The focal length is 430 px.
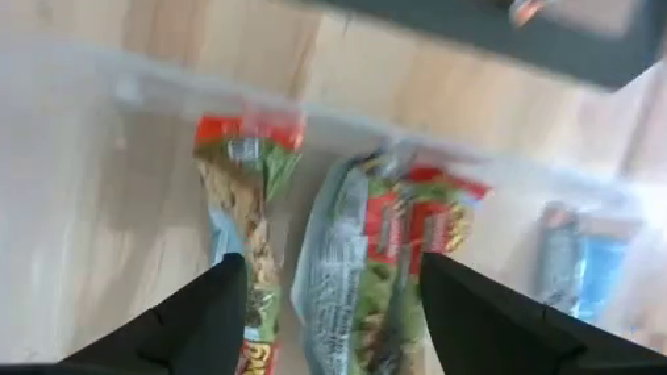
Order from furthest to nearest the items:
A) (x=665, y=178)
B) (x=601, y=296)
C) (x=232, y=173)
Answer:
(x=665, y=178)
(x=601, y=296)
(x=232, y=173)

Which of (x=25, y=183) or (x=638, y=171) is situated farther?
(x=638, y=171)

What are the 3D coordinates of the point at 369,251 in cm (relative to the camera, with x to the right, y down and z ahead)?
(1.3, 2.4, 16.3)

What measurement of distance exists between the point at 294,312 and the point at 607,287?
0.158 metres

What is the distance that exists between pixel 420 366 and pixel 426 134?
0.100 metres

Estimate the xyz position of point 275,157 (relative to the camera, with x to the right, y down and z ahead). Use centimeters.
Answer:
(-2.0, -1.0, 14.7)

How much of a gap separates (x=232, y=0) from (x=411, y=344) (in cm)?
15.2

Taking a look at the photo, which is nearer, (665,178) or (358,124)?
(358,124)

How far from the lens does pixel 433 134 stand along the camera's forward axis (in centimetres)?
19.8

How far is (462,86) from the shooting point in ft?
0.650

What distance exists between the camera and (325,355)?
168 mm

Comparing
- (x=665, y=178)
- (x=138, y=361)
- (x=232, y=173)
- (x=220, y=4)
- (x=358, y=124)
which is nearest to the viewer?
(x=138, y=361)

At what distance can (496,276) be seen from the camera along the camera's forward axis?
22.4cm

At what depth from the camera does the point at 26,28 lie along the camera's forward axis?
142 mm

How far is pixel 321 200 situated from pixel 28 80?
11.4 cm

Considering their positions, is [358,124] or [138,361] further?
[358,124]

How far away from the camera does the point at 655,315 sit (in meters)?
0.265

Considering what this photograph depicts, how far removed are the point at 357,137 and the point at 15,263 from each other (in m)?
0.145

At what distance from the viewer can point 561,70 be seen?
21.2 centimetres

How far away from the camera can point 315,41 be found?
0.174 metres

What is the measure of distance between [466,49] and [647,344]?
21.7 centimetres

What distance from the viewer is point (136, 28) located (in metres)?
0.153

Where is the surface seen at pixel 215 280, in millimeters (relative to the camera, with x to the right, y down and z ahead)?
(-24, 19, 85)
